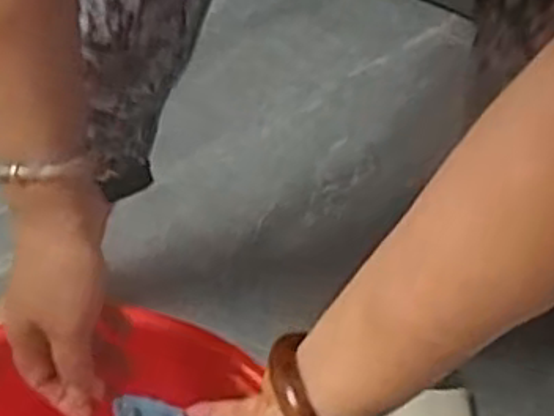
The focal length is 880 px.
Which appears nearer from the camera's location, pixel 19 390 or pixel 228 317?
pixel 19 390

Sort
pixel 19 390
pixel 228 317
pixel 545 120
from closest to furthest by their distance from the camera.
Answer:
1. pixel 545 120
2. pixel 19 390
3. pixel 228 317

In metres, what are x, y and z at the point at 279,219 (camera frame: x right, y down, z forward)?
(0.000, 0.017, 1.158)

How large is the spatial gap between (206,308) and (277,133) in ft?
0.949

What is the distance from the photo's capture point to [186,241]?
1123mm

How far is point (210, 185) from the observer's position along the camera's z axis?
46.43 inches

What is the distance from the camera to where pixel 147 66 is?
625 mm

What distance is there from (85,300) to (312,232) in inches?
27.89

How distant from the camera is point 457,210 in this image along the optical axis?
0.367m

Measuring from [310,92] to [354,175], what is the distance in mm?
166

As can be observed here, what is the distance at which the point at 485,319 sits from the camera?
355mm

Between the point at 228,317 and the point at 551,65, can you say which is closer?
the point at 551,65

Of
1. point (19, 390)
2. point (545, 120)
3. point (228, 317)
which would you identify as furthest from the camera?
point (228, 317)

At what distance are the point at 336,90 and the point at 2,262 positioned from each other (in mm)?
557

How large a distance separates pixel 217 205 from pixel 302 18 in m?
0.398

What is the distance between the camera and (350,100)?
51.94 inches

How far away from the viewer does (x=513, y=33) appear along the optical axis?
60.6 centimetres

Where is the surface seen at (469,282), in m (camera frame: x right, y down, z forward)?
(0.074, 0.030, 0.355)

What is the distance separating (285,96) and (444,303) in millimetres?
963

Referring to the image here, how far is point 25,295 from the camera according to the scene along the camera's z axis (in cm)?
46.4

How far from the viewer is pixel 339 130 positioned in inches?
50.18

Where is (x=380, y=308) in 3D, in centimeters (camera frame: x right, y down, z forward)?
(4.3, 4.3, 38.3)

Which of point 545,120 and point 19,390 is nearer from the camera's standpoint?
point 545,120
